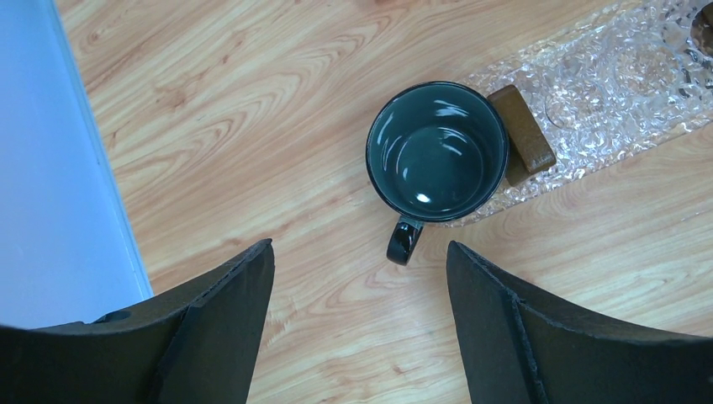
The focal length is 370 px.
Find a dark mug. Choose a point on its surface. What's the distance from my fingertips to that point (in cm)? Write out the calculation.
Where the fingertips would meet: at (359, 248), depth ≈ 14.9 cm
Dark mug: at (436, 142), depth ≈ 31.2 cm
Ahead = object depth − fingertip depth = 31.2 − 14.9 = 16.3 cm
Right of the fingertips ≈ 6.5 cm
Down from the fingertips ≈ -7.1 cm
Total distance = √(ahead² + right² + down²) = √(16.3² + 6.5² + (-7.1)²) = 18.9 cm
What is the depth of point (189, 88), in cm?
38.7
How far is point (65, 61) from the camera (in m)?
0.453
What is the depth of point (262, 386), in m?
0.350
